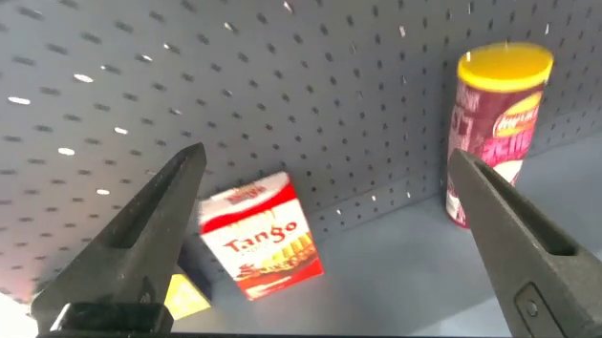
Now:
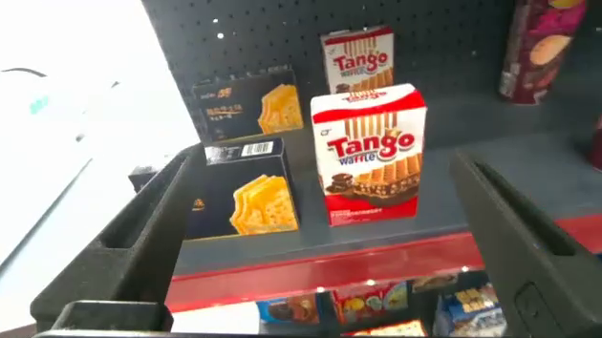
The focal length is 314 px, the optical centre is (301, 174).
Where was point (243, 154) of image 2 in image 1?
out of view
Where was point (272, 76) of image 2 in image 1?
hidden
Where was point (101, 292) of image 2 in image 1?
on the gripper
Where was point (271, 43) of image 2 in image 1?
hidden
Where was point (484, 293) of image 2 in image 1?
out of view
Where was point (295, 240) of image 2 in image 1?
out of view
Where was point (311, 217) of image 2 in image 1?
out of view
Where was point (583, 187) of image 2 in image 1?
out of view
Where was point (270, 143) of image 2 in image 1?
out of view
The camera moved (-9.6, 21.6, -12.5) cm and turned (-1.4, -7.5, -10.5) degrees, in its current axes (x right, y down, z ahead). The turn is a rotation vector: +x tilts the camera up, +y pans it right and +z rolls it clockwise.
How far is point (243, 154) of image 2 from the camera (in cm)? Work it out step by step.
Same point in image 1: out of view, so can't triangulate
Estimated depth ~ 31.5 cm
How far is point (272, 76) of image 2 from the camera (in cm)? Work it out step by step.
Same point in image 1: hidden, so can't triangulate
Estimated depth ~ 47.9 cm
